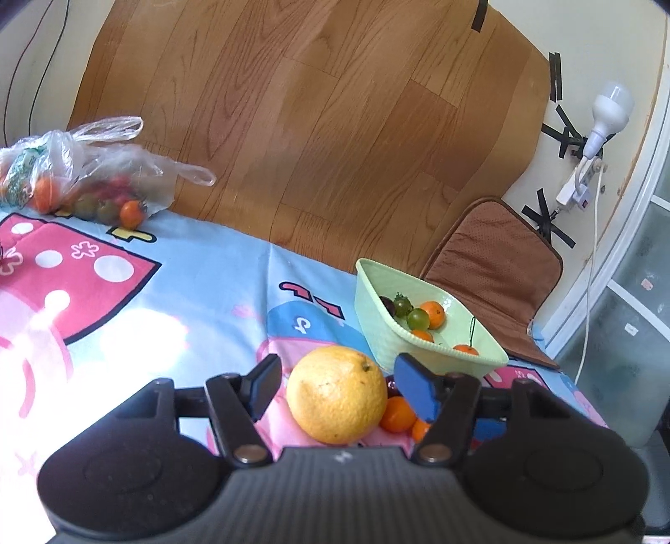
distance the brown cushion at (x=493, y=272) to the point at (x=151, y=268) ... 589 mm
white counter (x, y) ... white counter not found
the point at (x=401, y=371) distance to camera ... 137 mm
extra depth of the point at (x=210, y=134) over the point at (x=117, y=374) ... 243 mm
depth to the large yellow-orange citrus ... 173 mm
